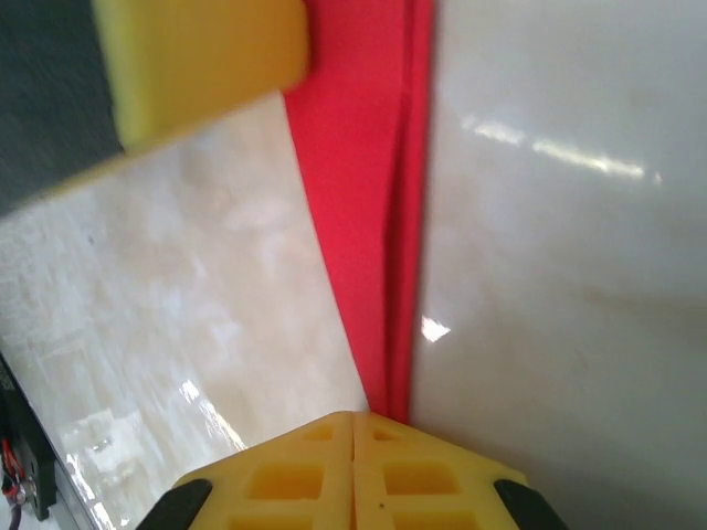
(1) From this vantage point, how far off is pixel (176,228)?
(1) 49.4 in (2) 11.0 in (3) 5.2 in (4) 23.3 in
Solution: (3) 5.2 in
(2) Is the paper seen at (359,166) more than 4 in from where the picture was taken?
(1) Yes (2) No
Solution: (2) No
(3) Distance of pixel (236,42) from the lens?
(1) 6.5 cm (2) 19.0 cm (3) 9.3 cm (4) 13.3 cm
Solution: (1) 6.5 cm
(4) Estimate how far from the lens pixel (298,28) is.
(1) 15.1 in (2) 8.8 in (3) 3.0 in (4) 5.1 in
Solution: (3) 3.0 in
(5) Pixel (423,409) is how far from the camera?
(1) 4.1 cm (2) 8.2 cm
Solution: (2) 8.2 cm
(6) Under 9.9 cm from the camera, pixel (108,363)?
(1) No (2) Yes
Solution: (1) No
